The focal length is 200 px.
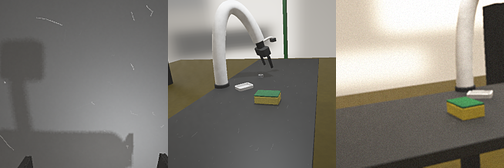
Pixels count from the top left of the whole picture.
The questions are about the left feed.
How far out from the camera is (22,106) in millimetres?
218

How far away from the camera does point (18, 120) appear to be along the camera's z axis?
216 millimetres

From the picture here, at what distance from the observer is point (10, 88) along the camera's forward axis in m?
0.22

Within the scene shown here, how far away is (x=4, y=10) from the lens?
0.757ft

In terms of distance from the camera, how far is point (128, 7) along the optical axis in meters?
0.23
